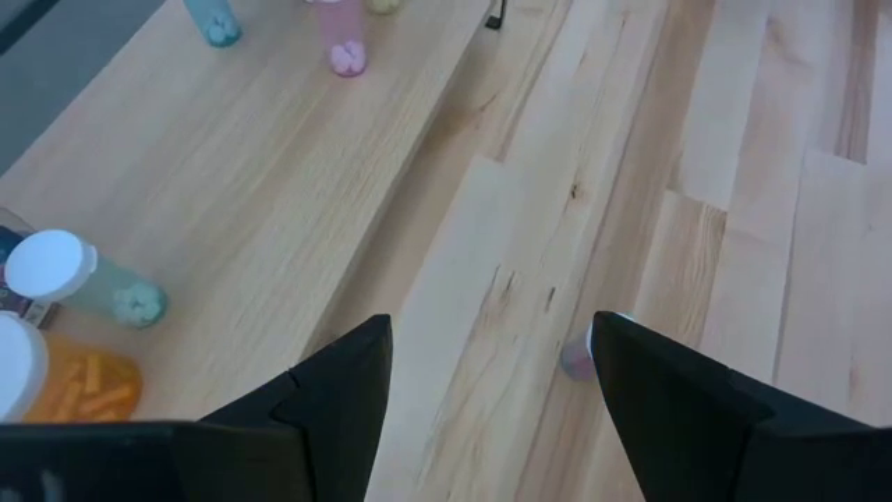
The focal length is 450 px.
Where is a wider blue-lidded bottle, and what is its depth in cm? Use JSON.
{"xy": [57, 271], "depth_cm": 16.3}
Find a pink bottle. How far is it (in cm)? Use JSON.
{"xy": [336, 25], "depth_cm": 24.5}
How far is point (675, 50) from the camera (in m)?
0.357
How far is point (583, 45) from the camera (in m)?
0.356
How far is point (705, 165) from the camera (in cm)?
31.9
